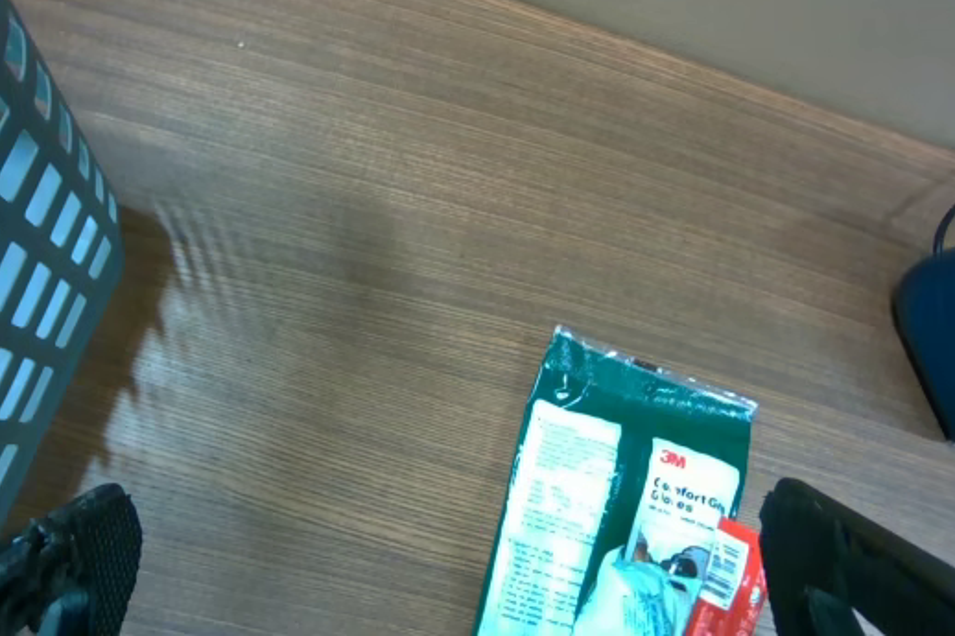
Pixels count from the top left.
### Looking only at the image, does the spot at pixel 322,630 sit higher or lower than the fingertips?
The spot at pixel 322,630 is lower in the image.

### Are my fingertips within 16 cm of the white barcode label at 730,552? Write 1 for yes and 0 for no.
0

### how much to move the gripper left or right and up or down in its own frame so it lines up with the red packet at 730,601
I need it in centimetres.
The sideways and vertical offset from the gripper's axis to the red packet at 730,601 is 15.5 cm right and 21.8 cm down.

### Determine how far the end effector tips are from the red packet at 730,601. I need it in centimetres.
Straight-line range from the fingertips to the red packet at 730,601: 30.7 cm.

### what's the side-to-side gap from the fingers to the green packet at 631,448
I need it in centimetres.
Lining my fingers up with the green packet at 631,448 takes a sideways move of 10.3 cm right.

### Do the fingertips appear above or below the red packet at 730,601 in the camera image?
The fingertips appear above the red packet at 730,601 in the camera image.

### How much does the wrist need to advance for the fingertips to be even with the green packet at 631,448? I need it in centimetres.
In the pointing direction, the distance still to close between the jaws and the green packet at 631,448 is 19.9 cm.

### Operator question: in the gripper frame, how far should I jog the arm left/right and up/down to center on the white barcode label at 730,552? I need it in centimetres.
The sideways and vertical offset from the gripper's axis to the white barcode label at 730,552 is 15.8 cm right and 19.9 cm down.

